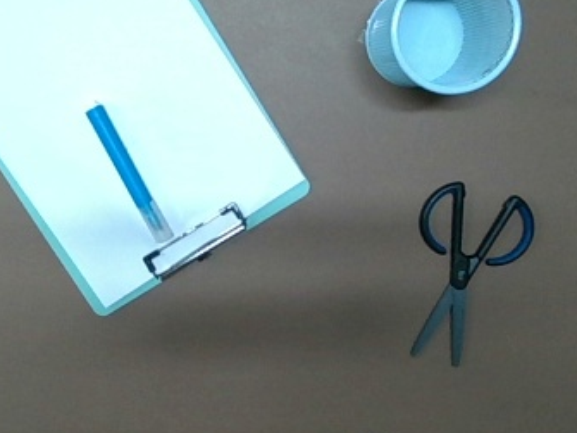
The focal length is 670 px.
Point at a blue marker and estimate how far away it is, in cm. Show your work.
Location: (97, 114)
Edges: (93, 107), (166, 240)
Apparent span = √((166 − 93)² + (240 − 107)²) = 152 px
Physical span ≈ 13.0 cm
Depth = focal length × physical span ÷ apparent span = 670 × 13.0 ÷ 152 = 57.3 cm
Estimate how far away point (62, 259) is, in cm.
59.5
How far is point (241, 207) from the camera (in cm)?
58.0
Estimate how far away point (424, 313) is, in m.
0.591
